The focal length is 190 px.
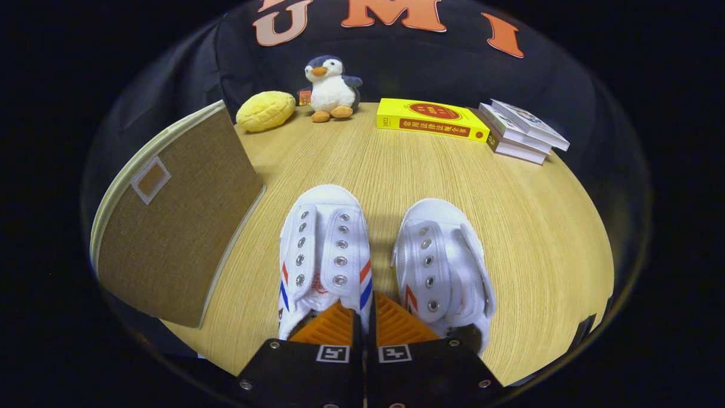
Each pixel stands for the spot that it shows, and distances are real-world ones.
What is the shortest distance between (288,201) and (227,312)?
0.185 m

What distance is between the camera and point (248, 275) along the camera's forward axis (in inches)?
7.03

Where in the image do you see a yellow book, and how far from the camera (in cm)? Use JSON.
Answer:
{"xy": [432, 119], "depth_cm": 35.4}

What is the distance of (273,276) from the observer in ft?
0.587

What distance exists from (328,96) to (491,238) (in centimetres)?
46.7

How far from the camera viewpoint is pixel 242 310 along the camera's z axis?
0.147m

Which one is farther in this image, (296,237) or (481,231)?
(481,231)

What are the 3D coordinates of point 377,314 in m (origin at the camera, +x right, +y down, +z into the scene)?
(0.009, 0.077, 0.102)

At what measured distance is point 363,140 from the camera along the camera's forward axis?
363 millimetres

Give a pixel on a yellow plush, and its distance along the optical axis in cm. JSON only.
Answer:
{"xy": [265, 110], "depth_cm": 39.2}

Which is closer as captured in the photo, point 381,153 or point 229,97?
point 381,153

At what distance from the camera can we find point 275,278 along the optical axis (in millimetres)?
177

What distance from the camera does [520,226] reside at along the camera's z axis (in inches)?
7.83

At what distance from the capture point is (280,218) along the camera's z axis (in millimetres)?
236

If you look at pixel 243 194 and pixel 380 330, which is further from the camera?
pixel 243 194

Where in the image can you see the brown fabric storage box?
(179,219)

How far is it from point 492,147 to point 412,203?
271mm

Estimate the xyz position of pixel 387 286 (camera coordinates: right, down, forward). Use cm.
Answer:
(2.3, 8.9, 16.8)

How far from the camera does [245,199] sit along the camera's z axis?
9.30 inches

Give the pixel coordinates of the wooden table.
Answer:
(548,231)

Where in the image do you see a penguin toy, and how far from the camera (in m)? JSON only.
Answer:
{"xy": [331, 88], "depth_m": 0.394}

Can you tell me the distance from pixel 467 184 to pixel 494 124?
0.902ft
